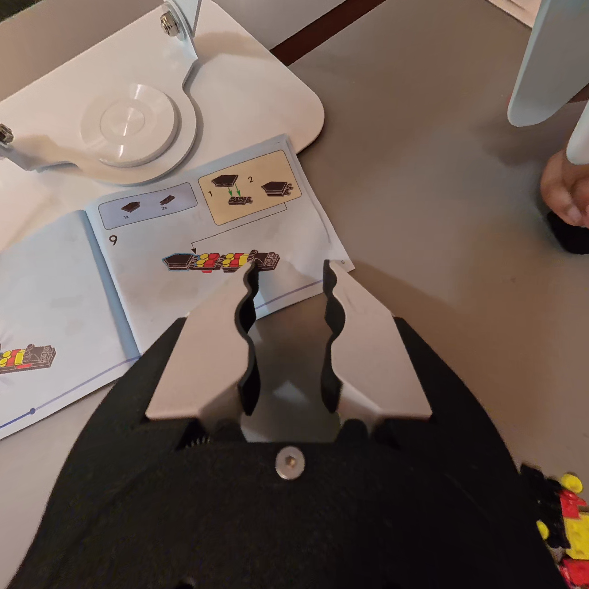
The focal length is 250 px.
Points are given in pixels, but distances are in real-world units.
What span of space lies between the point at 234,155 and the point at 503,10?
0.24 m

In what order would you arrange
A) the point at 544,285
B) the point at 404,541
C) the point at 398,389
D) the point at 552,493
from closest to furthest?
the point at 404,541, the point at 398,389, the point at 552,493, the point at 544,285

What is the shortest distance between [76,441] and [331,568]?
0.06 meters

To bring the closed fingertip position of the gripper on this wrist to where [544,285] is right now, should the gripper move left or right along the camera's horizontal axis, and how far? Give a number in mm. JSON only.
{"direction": "right", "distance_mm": 151}

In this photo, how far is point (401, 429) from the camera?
6.0 cm

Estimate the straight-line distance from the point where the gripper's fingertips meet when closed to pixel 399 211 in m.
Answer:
0.08

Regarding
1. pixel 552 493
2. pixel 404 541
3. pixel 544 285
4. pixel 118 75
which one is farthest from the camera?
pixel 118 75

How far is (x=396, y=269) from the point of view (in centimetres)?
15.2

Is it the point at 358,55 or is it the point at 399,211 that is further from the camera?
the point at 358,55

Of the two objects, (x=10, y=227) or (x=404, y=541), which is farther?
(x=10, y=227)

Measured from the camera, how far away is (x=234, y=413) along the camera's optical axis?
7.0 centimetres

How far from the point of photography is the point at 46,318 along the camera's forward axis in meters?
0.14

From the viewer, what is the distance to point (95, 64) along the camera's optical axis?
7.02 inches

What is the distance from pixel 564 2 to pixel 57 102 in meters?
0.27

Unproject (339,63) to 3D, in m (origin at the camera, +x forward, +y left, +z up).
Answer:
(0.184, -0.033, 0.172)

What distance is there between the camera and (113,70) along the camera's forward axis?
176mm

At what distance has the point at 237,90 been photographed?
175mm

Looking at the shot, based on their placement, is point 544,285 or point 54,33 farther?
point 54,33

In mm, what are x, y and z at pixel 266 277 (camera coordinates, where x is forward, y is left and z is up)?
(150, 17, 10)

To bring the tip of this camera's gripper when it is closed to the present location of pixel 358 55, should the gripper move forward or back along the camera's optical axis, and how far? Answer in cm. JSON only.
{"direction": "forward", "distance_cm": 3.3}

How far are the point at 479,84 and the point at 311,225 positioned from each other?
0.17m

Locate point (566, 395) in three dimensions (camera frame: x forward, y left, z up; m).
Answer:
(0.137, -0.150, -0.056)

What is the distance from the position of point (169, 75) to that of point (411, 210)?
7.51 inches

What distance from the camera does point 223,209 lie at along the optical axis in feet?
0.52

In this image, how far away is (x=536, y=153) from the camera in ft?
0.55

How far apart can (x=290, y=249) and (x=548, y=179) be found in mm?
150

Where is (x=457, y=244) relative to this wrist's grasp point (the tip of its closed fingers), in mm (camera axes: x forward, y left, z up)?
(3, -102, 17)
